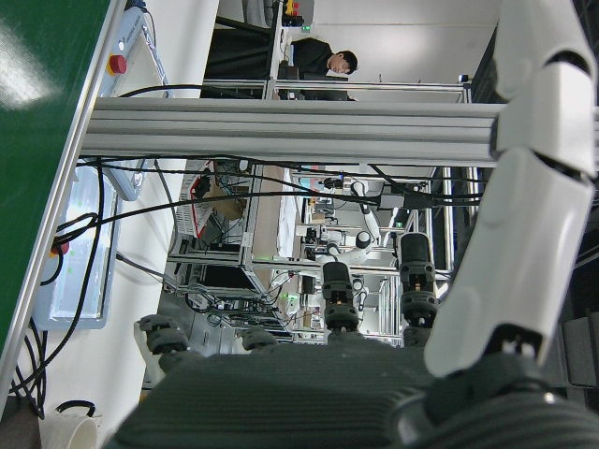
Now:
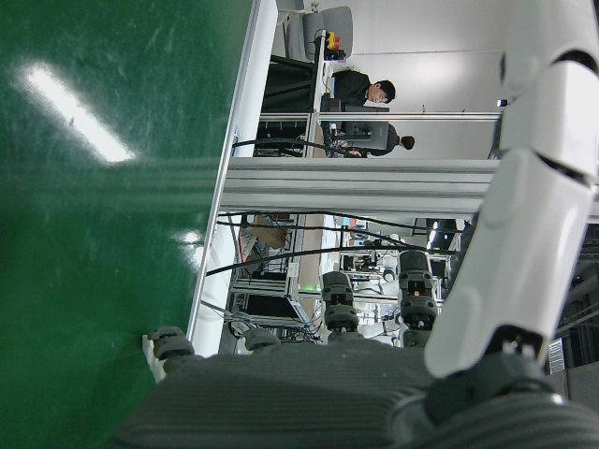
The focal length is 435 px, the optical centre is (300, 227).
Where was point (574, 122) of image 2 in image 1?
moved
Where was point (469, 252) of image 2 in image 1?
on the gripper
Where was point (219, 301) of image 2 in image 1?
[156, 265]
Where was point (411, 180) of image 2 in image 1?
[314, 122]
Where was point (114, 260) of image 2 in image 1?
out of view
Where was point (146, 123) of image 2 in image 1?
out of view
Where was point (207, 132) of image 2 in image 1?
[59, 48]
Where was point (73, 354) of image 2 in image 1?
out of view
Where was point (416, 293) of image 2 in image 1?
moved
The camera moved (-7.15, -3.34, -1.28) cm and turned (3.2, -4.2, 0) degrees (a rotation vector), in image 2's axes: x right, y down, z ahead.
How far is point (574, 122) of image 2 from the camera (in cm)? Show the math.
Same point in image 1: it moved, so can't triangulate
Depth by eye: about 7.8 cm
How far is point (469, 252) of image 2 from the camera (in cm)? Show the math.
Same point in image 1: it moves with the camera, so can't triangulate
Depth by eye: about 8.2 cm
